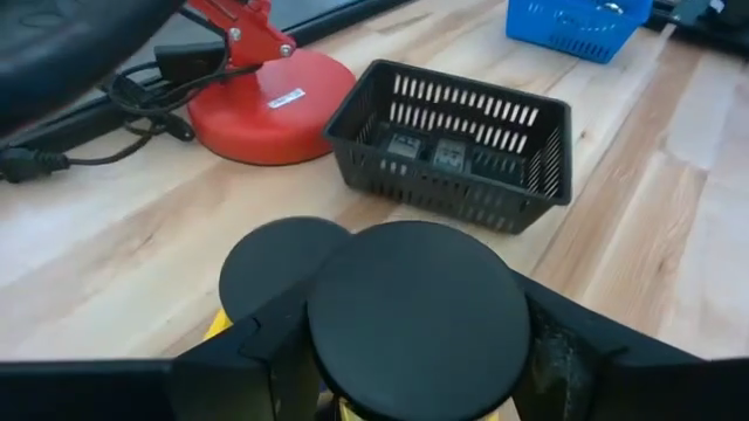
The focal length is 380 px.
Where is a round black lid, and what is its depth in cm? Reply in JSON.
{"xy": [419, 323], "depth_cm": 7.5}
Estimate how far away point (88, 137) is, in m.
0.297
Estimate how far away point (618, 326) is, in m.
0.069
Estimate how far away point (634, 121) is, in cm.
37.2
